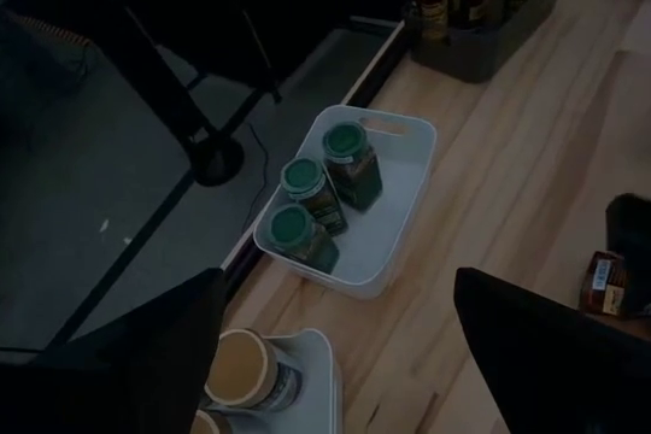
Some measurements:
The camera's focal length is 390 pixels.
Q: What vertical offset, in the gripper frame, lies between the tan-lidded jar at column 256, row 377 and the gripper's approach axis?
A: 159 mm down
Q: Is the pointing axis of your fingers within 20 mm of the round jar at column 304, row 181? (yes/no)
A: no
Q: Say whether the arm needs to shift left or right to align with the tan-lidded jar at column 256, row 377.
A: left
Q: In this picture, how far from the camera is the tan-lidded jar at column 256, row 377?
A: 297 mm
